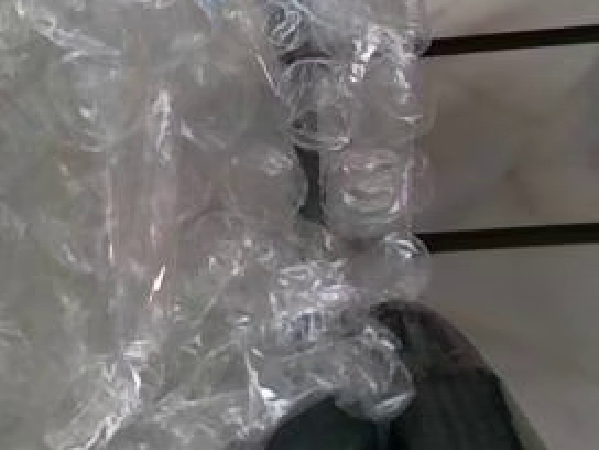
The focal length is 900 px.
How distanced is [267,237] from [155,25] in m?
0.026

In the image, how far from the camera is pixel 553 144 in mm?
951

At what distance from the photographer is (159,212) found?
0.315ft

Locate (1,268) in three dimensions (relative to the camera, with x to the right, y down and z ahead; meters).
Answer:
(-0.034, 0.005, 0.102)

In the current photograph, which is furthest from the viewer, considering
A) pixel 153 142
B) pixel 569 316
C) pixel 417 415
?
pixel 569 316

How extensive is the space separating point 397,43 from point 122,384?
4.5 centimetres

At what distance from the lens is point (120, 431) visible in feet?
0.289

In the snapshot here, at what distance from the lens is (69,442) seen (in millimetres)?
95

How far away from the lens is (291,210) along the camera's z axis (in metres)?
0.096

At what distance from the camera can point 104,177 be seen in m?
0.097

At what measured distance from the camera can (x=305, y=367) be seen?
7.9 centimetres

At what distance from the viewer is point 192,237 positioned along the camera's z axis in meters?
0.095

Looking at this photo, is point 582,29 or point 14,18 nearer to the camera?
point 14,18

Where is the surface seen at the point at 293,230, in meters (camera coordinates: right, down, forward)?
(-0.001, 0.001, 0.095)

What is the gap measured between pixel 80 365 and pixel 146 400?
0.013 metres

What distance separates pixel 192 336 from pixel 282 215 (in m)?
0.016

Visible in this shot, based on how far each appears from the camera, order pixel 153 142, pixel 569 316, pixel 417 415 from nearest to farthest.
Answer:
pixel 417 415 → pixel 153 142 → pixel 569 316

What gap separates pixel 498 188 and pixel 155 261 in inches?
33.92

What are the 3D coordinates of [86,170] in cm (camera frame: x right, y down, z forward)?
(-2.3, -0.6, 9.7)

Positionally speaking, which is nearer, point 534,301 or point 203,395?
point 203,395

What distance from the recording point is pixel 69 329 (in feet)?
0.321

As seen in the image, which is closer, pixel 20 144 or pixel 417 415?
pixel 417 415
